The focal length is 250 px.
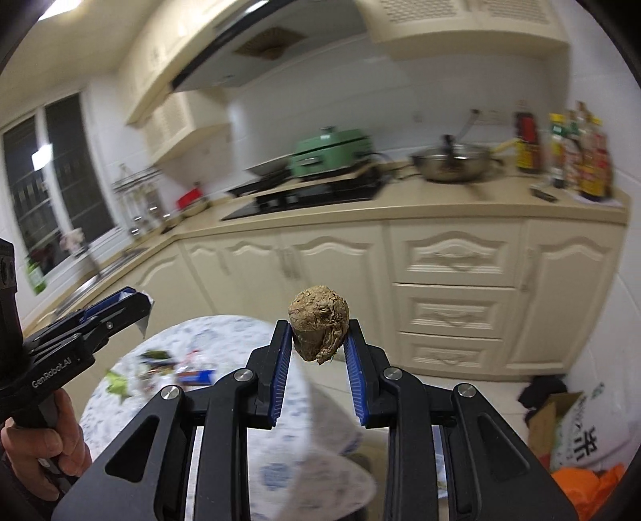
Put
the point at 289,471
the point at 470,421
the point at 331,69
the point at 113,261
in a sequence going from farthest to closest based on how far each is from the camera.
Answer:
the point at 113,261 > the point at 331,69 > the point at 289,471 > the point at 470,421

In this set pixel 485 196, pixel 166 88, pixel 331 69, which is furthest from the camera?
pixel 166 88

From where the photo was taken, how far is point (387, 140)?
1.069 meters

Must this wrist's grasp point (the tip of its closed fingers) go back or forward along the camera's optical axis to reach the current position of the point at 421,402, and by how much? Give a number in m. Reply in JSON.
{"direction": "back", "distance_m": 0.067}

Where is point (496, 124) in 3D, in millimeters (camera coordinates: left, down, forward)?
(-805, -617, 743)

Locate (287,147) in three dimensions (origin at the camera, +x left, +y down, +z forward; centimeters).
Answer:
(16.4, -69.0, 135.1)

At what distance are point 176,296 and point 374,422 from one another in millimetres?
1576

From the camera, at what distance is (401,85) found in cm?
87.4

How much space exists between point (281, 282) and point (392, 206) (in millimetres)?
600

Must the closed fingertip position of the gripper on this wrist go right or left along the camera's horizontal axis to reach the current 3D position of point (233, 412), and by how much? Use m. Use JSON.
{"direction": "left", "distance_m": 0.026}

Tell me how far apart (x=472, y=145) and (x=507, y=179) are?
187mm

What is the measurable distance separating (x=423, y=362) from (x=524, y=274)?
574 millimetres

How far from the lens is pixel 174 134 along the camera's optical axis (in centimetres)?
129.9

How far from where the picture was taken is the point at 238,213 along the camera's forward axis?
3.849ft

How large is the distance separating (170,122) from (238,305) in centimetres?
131.6

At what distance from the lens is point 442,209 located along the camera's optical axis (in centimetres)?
58.8

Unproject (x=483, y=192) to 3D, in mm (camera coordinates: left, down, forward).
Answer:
(-492, -205, 576)

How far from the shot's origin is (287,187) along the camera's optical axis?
933mm

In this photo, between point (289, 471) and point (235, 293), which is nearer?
point (289, 471)

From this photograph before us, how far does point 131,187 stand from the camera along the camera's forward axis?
150.9 cm

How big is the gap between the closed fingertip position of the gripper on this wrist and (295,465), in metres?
0.230

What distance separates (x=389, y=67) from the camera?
33.24 inches

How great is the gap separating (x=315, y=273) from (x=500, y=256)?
0.657 metres

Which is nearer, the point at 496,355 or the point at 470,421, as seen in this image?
the point at 470,421

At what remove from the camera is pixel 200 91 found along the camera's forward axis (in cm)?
116.8

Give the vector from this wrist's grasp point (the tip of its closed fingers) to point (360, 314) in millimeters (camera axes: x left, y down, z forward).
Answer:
(-179, 163, 818)
